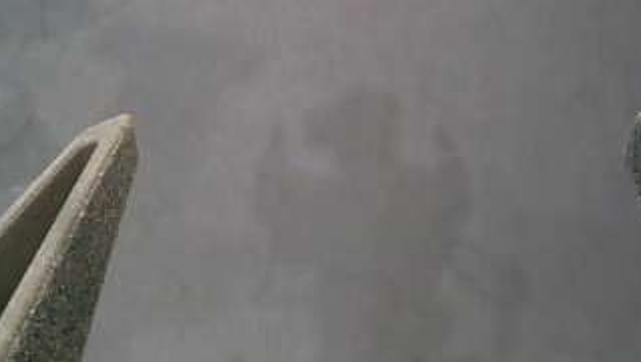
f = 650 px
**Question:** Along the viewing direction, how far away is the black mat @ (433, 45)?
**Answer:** That's 17.1 inches.

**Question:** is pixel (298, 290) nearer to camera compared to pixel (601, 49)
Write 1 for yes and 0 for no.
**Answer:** 1

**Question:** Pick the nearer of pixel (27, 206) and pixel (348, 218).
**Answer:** Pixel (27, 206) is nearer.

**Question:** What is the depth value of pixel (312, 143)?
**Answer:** I'd say 16.1 inches.

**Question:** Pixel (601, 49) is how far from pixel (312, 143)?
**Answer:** It's about 8.2 inches.

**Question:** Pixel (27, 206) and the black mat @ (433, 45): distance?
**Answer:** I'd say 14.6 inches.

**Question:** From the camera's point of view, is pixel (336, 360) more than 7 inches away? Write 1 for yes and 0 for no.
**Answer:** 1

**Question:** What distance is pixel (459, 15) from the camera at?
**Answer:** The depth is 17.4 inches.

